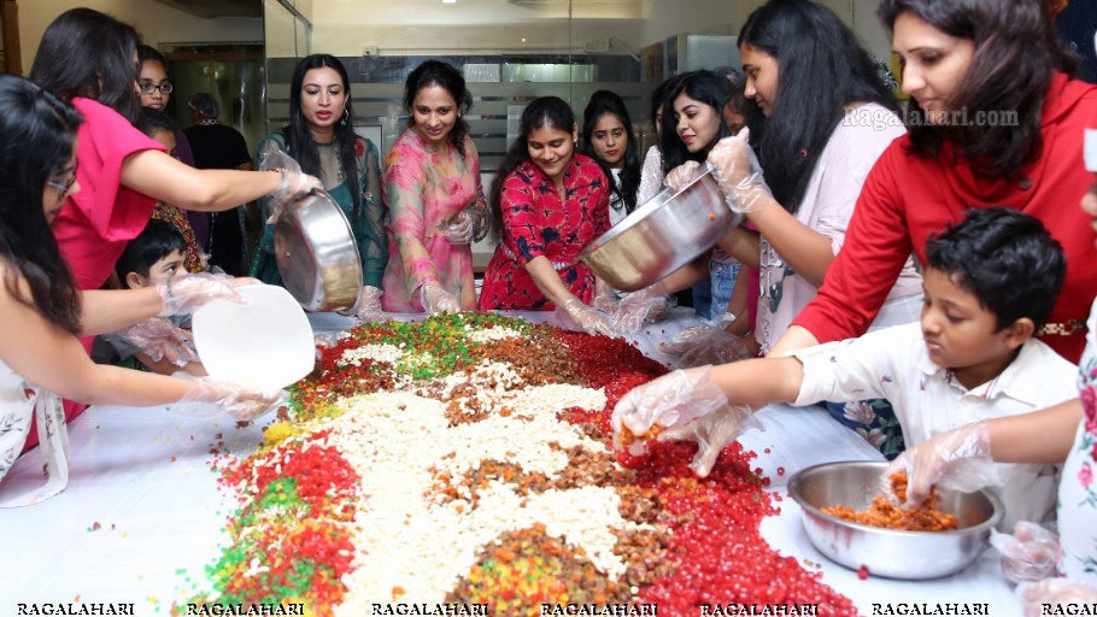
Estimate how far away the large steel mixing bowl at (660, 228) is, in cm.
207.0
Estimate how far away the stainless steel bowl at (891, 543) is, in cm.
129.0
